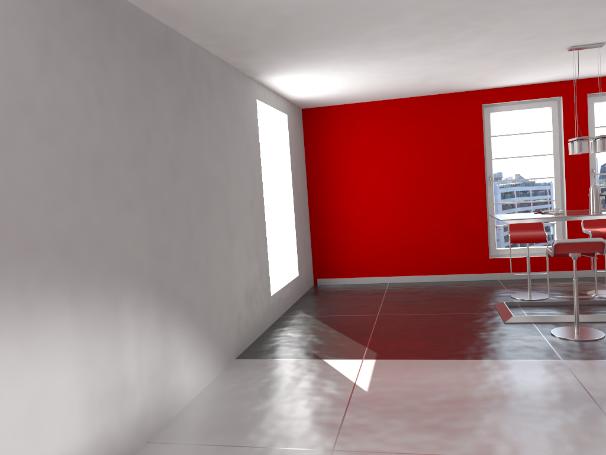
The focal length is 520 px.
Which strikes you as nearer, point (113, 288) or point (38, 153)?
point (38, 153)

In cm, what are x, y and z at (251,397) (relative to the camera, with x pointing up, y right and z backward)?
(-118, -36, -365)

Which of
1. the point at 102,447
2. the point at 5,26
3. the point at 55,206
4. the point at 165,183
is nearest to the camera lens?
the point at 5,26

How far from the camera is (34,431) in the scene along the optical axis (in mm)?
2218

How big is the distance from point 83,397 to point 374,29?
3226mm

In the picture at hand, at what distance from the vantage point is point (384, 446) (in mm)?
2829

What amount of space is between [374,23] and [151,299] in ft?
8.31

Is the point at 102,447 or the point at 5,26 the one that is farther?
the point at 102,447

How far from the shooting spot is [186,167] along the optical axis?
12.4 feet

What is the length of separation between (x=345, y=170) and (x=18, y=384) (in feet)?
19.4

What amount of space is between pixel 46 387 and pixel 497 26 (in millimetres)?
4026

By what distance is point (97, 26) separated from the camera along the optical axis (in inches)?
111

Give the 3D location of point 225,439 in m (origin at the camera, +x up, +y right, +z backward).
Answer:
(-1.23, -0.45, -3.04)

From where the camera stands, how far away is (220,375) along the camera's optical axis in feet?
13.6

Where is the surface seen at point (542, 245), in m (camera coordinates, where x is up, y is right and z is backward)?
(-0.25, 3.28, -7.20)

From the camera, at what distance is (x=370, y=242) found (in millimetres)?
7594

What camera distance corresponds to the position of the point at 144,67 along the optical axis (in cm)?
327

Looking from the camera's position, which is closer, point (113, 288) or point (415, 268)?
point (113, 288)

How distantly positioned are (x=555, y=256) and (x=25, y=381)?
4.28m

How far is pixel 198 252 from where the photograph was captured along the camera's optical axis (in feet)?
12.8

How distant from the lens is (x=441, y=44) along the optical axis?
4.61 meters

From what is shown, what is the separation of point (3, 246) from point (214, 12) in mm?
2081

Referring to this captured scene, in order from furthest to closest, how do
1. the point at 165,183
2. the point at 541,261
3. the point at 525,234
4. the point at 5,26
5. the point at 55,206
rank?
the point at 541,261, the point at 525,234, the point at 165,183, the point at 55,206, the point at 5,26
